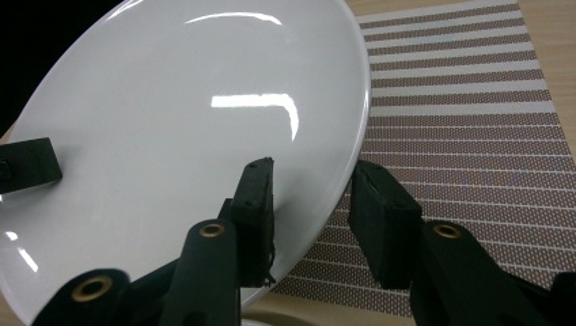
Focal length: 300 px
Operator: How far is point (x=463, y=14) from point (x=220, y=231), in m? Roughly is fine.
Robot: 0.33 m
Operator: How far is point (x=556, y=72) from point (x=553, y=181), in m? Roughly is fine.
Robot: 0.10 m
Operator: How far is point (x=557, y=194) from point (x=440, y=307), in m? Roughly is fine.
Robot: 0.18 m
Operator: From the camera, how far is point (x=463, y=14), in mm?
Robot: 288 mm
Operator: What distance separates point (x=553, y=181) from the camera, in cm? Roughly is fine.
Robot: 19 cm
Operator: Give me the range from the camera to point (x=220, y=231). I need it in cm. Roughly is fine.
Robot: 7 cm
